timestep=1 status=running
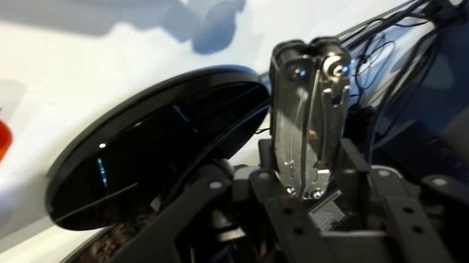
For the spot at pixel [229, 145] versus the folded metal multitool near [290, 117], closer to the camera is the folded metal multitool near [290, 117].
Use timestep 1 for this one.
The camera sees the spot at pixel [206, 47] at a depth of 211mm.
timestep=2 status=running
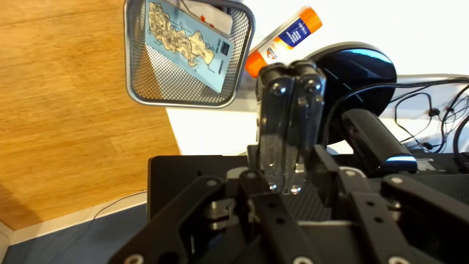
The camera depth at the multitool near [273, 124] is 148mm.
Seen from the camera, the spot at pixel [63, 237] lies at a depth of 1544mm.
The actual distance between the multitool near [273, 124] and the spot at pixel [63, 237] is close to 1826mm.
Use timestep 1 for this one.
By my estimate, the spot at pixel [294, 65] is 133mm from the camera.
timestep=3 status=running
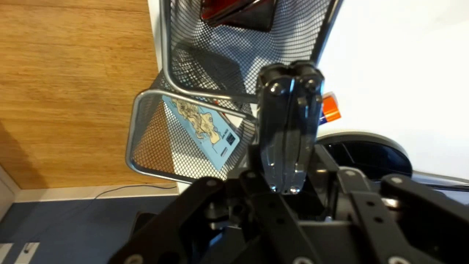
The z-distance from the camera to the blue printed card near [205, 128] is 267mm.
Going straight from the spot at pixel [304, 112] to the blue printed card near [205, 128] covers 153mm.
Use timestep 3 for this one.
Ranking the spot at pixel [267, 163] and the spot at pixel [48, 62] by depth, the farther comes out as the spot at pixel [48, 62].
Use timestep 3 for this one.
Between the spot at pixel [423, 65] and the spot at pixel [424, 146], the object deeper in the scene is the spot at pixel [424, 146].
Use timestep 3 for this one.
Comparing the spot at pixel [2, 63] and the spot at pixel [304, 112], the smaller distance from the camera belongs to the spot at pixel [304, 112].
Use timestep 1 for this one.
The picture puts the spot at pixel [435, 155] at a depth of 368mm.
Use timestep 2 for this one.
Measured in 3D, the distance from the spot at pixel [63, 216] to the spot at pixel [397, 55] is 1865mm.
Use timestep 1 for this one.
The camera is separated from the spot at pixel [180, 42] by 193mm.
